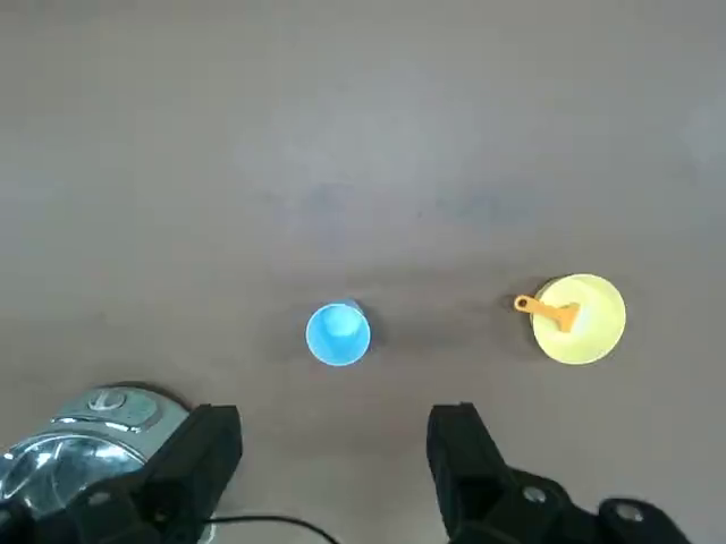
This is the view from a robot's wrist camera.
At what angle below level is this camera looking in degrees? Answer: 82
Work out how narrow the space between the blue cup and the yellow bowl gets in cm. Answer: 21
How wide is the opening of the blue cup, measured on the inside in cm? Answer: 7
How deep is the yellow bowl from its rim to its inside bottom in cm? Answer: 4
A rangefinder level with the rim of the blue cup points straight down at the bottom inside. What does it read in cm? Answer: 7
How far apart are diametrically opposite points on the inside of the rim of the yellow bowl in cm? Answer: 11
